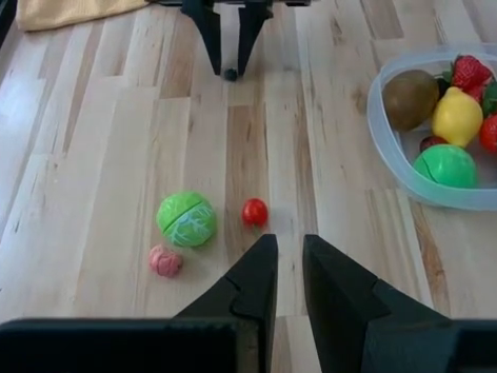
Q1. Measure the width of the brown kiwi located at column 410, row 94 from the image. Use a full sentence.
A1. The span of the brown kiwi located at column 410, row 94 from edge to edge is 5.7 cm.

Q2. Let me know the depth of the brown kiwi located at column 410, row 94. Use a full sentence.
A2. Relative to the camera, the brown kiwi located at column 410, row 94 sits at a depth of 31.4 cm.

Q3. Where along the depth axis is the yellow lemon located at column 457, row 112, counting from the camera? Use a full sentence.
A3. The camera is separated from the yellow lemon located at column 457, row 112 by 30.5 cm.

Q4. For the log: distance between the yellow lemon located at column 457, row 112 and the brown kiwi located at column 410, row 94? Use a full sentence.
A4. A straight line from the yellow lemon located at column 457, row 112 to the brown kiwi located at column 410, row 94 would be 4.4 cm long.

